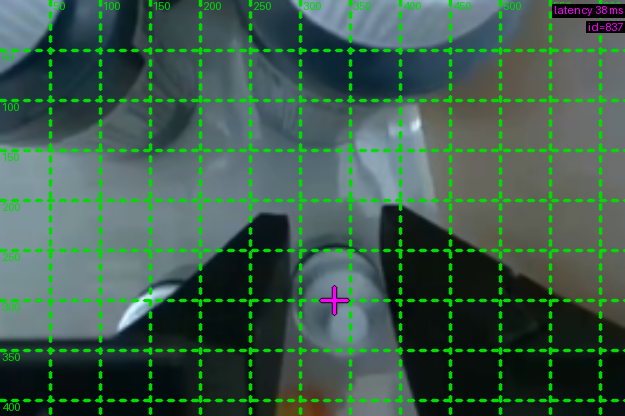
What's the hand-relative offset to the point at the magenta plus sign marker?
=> left: 0.0 inches; down: 0.4 inches; back: 0.4 inches
